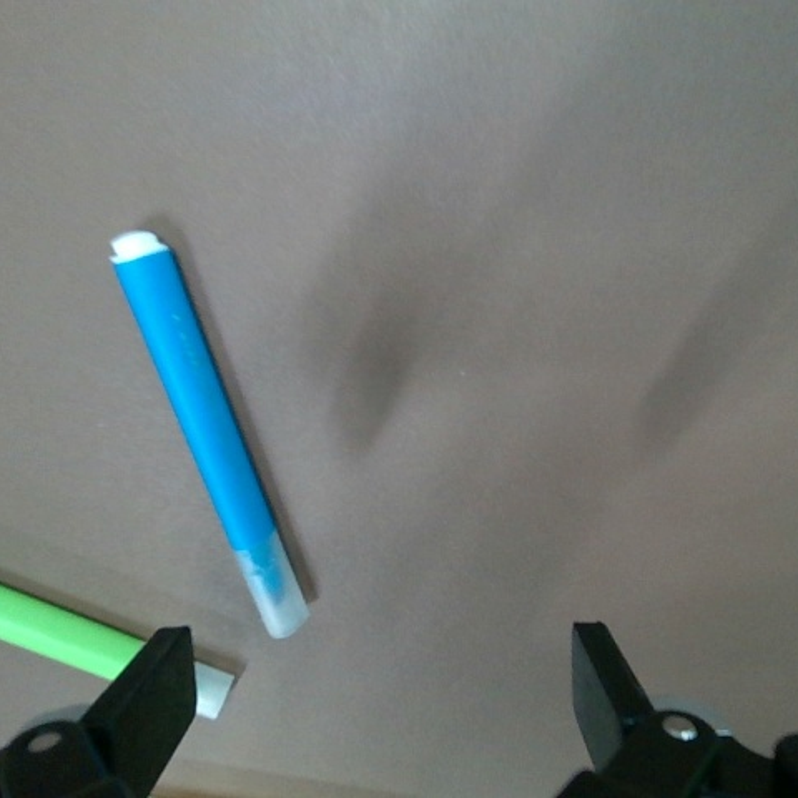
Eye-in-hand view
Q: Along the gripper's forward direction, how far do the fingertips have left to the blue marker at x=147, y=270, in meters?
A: Approx. 0.017 m.
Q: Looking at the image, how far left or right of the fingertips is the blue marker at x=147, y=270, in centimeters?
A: 6.3 cm to the left, approximately.
